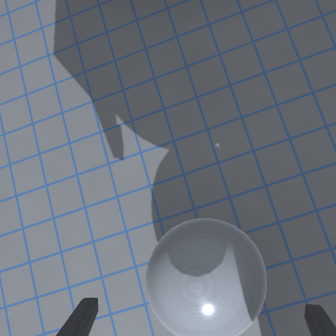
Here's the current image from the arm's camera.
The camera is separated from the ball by 5 inches.
